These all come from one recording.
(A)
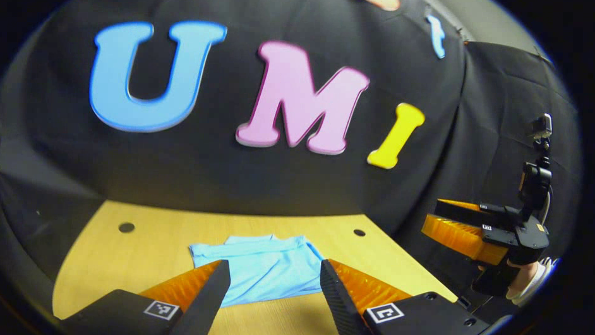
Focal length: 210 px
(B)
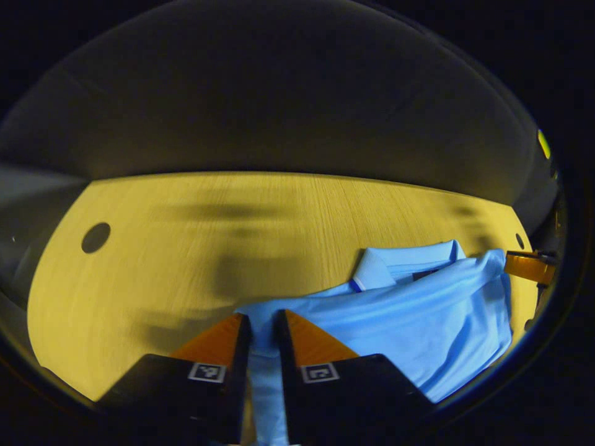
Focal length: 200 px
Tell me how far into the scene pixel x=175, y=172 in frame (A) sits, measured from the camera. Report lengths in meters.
0.480 m.
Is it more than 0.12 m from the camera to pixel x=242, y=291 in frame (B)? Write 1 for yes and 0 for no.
1
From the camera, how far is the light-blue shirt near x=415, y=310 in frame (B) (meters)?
0.150 m.
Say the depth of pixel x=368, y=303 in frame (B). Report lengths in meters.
0.148 m.
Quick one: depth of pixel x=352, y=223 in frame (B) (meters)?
0.237 m.
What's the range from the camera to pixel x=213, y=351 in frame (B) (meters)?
0.069 m.
